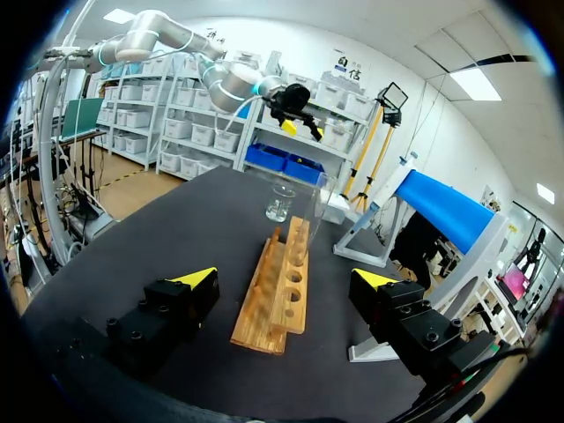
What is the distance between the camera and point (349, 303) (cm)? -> 30.2 centimeters.
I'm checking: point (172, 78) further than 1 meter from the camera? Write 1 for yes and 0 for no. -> 1
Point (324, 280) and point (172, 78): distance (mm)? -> 2917 millimeters.
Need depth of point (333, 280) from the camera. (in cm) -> 35.5 centimeters.
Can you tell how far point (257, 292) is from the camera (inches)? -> 10.1 inches.
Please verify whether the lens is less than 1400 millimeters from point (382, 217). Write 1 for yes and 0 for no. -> 0
